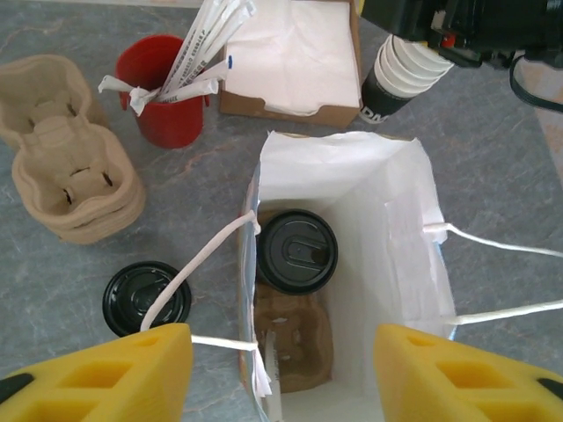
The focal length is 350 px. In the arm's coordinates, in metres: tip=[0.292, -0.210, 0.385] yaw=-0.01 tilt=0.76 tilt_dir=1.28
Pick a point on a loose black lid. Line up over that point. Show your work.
Loose black lid: at (146, 297)
Going straight down, the gripper lands at: (210, 316)
Error right in the picture ≈ -0.075 m
Error up in the picture ≈ 0.022 m
Picture right, in the arm's axes = (cos(yaw), sin(yaw)) = (cos(-0.01), sin(-0.01)) = (1.000, -0.010)
Picture up, in the arm's axes = (-sin(yaw), cos(yaw)) = (0.010, 1.000)
Move = error right × picture right + error up × picture up = -0.075 × (1.000, -0.010) + 0.022 × (0.010, 1.000) = (-0.075, 0.023) m
Target = tip + move = (0.292, -0.210) + (-0.075, 0.023) = (0.217, -0.187) m
Length of the move = √((-0.075)² + 0.023²) = 0.078 m
Lined up already (within 0.02 m)? 0.078 ≥ 0.02, so no
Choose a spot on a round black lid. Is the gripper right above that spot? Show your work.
Round black lid: at (296, 251)
Going straight down, the gripper lands at: (210, 316)
Error right in the picture ≈ 0.075 m
Error up in the picture ≈ 0.065 m
Picture right, in the arm's axes = (cos(yaw), sin(yaw)) = (cos(-0.01), sin(-0.01)) = (1.000, -0.010)
Picture up, in the arm's axes = (-sin(yaw), cos(yaw)) = (0.010, 1.000)
Move = error right × picture right + error up × picture up = 0.075 × (1.000, -0.010) + 0.065 × (0.010, 1.000) = (0.076, 0.064) m
Target = tip + move = (0.292, -0.210) + (0.076, 0.064) = (0.368, -0.146) m
Length of the move = √(0.076² + 0.064²) = 0.099 m
Lined up (within 0.02 m)? 0.099 ≥ 0.02, so no
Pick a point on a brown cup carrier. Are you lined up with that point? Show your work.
Brown cup carrier: at (294, 347)
Going straight down, the gripper lands at: (210, 316)
Error right in the picture ≈ 0.108 m
Error up in the picture ≈ -0.040 m
Picture right, in the arm's axes = (cos(yaw), sin(yaw)) = (cos(-0.01), sin(-0.01)) = (1.000, -0.010)
Picture up, in the arm's axes = (-sin(yaw), cos(yaw)) = (0.010, 1.000)
Move = error right × picture right + error up × picture up = 0.108 × (1.000, -0.010) + (-0.040) × (0.010, 1.000) = (0.108, -0.041) m
Target = tip + move = (0.292, -0.210) + (0.108, -0.041) = (0.400, -0.251) m
Length of the move = √(0.108² + (-0.041)²) = 0.116 m
Lined up (within 0.02 m)? 0.116 ≥ 0.02, so no
